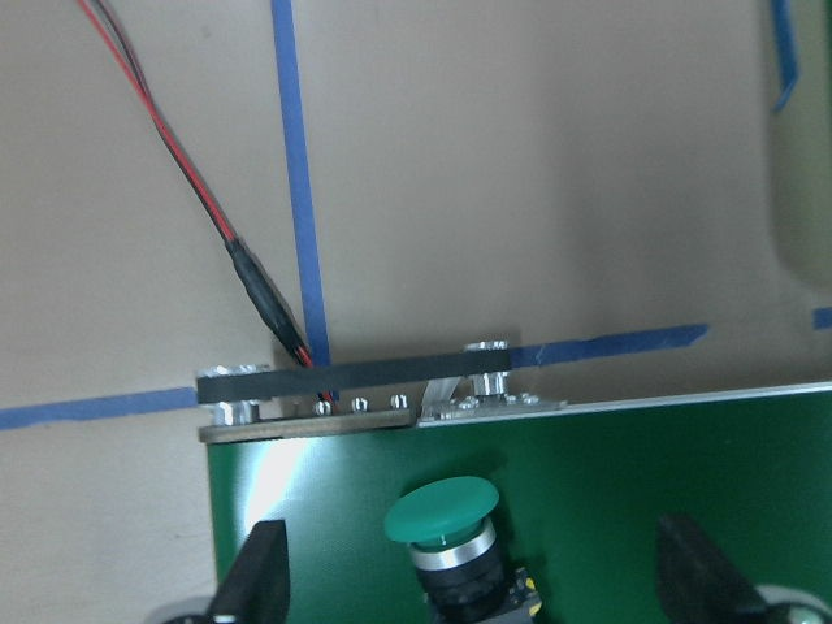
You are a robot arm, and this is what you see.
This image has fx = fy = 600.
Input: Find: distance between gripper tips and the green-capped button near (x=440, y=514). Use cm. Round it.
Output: 5 centimeters
